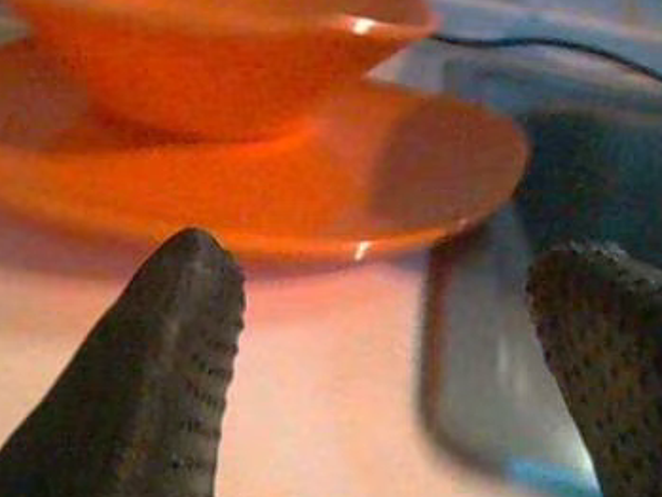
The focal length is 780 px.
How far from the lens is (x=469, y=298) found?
246 mm

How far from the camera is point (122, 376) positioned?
7.0 centimetres

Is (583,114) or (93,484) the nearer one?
(93,484)

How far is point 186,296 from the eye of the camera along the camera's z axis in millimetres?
84

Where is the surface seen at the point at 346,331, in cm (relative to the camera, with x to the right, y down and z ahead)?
(0.4, 2.4, 21.9)

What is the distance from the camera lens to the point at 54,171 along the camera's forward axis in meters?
0.262

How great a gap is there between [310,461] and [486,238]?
0.461 feet

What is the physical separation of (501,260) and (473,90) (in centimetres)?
24.6

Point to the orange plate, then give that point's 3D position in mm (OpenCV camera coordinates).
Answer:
(236, 169), at (-37, -31, 297)

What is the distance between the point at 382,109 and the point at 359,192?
0.351ft

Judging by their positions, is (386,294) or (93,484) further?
(386,294)

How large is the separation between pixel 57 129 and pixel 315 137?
11.0 centimetres

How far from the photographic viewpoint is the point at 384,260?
258mm

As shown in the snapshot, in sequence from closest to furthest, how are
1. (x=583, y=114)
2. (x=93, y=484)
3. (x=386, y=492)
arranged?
(x=93, y=484) → (x=386, y=492) → (x=583, y=114)

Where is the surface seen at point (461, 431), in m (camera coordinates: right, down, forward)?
(0.032, 0.044, 0.186)

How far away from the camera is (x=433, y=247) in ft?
0.888

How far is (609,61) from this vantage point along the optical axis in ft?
1.906

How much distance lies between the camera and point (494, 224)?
0.971 ft
